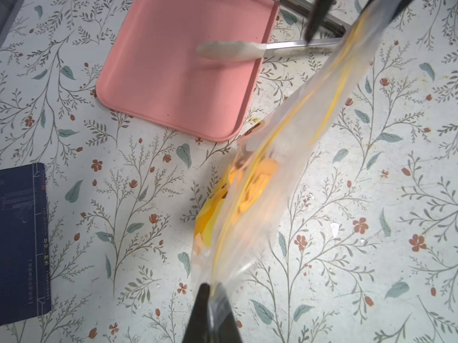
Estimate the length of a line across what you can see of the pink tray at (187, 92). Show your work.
Real span: about 22.2 cm
Edges: (119, 33), (257, 75)
Span in the image = sqrt((257 - 119)^2 + (75 - 33)^2) = 144 px
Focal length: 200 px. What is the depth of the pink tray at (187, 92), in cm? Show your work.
Depth = focal length * real span / span in the image = 200 * 22.2 / 144 = 30.8 cm
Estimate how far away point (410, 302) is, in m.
0.223
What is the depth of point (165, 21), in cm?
31.4
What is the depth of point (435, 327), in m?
0.218
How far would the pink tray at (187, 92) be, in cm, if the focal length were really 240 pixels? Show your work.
Depth = focal length * real span / span in the image = 240 * 22.2 / 144 = 37.0 cm
